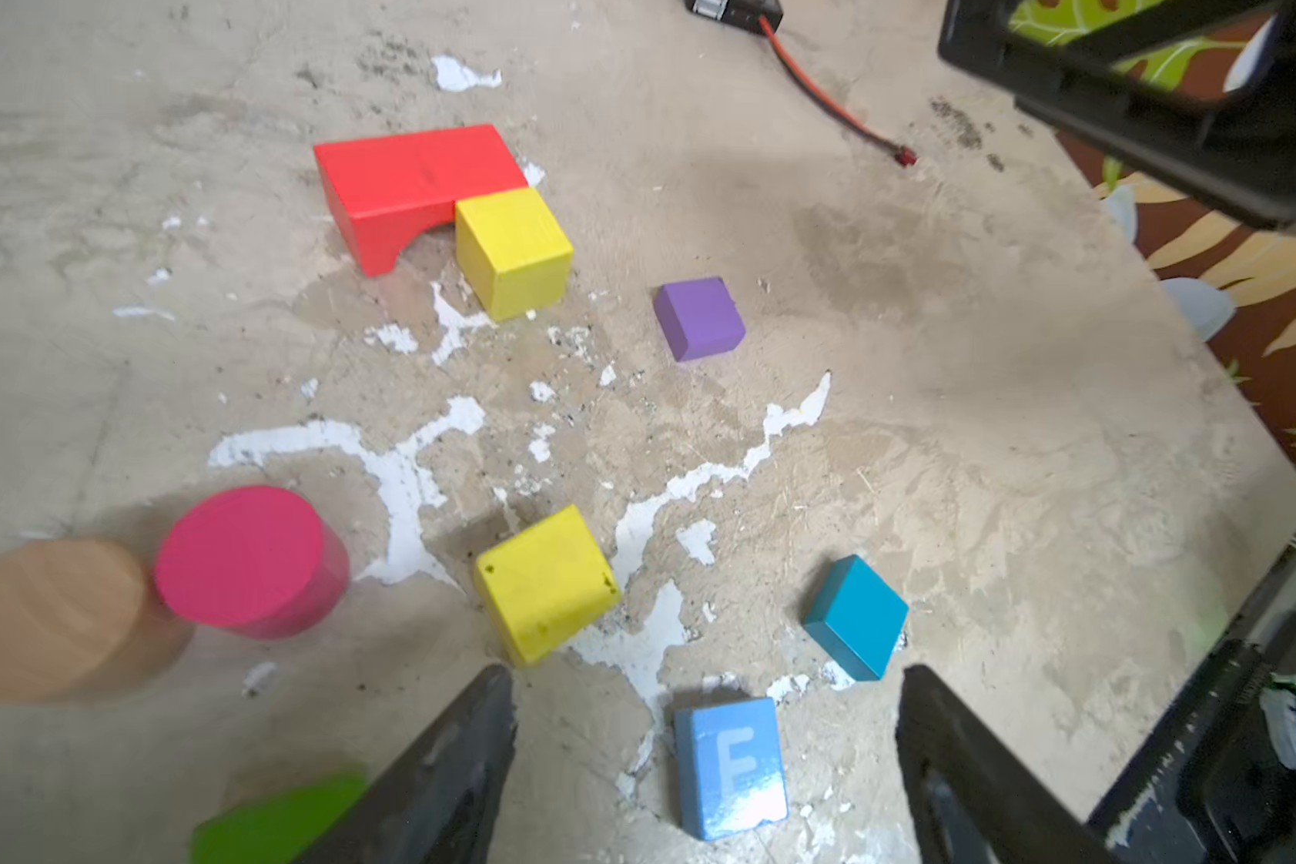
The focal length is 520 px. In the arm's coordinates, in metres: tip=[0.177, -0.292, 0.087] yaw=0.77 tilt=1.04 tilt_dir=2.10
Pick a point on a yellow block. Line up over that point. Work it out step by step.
Yellow block: pixel (512, 241)
Where the gripper would land: (600, 712)
Offset right in the picture ≈ -0.052 m
Offset up in the picture ≈ 0.131 m
Picture right, in the arm's axes = (cos(yaw), sin(yaw)) = (cos(0.77), sin(0.77)) = (0.718, 0.696)
Picture up, in the arm's axes = (-sin(yaw), cos(yaw)) = (-0.696, 0.718)
Move = offset right · picture right + offset up · picture up = -0.052 · (0.718, 0.696) + 0.131 · (-0.696, 0.718) = (-0.129, 0.058) m
New position = tip + move = (0.177, -0.292) + (-0.129, 0.058) = (0.048, -0.234) m
Length of the move = √((-0.129)² + 0.058²) = 0.141 m
Lined up before the move (within 0.02 m)? 0.141 ≥ 0.02, so no
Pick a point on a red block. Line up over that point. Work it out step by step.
Red block: pixel (394, 180)
Where the gripper would land: (600, 712)
Offset right in the picture ≈ -0.091 m
Offset up in the picture ≈ 0.142 m
Picture right, in the arm's axes = (cos(yaw), sin(yaw)) = (cos(0.77), sin(0.77)) = (0.718, 0.696)
Picture up, in the arm's axes = (-sin(yaw), cos(yaw)) = (-0.696, 0.718)
Move = offset right · picture right + offset up · picture up = -0.091 · (0.718, 0.696) + 0.142 · (-0.696, 0.718) = (-0.164, 0.039) m
New position = tip + move = (0.177, -0.292) + (-0.164, 0.039) = (0.013, -0.253) m
Length of the move = √((-0.164)² + 0.039²) = 0.169 m
Lined up before the move (within 0.02 m)? 0.169 ≥ 0.02, so no
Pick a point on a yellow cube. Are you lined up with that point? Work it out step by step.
Yellow cube: pixel (543, 577)
Where the gripper would land: (600, 712)
Offset right in the picture ≈ -0.025 m
Offset up in the picture ≈ 0.029 m
Picture right, in the arm's axes = (cos(yaw), sin(yaw)) = (cos(0.77), sin(0.77)) = (0.718, 0.696)
Picture up, in the arm's axes = (-sin(yaw), cos(yaw)) = (-0.696, 0.718)
Move = offset right · picture right + offset up · picture up = -0.025 · (0.718, 0.696) + 0.029 · (-0.696, 0.718) = (-0.038, 0.003) m
New position = tip + move = (0.177, -0.292) + (-0.038, 0.003) = (0.139, -0.289) m
Length of the move = √((-0.038)² + 0.003²) = 0.038 m
Lined up (within 0.02 m)? 0.038 ≥ 0.02, so no
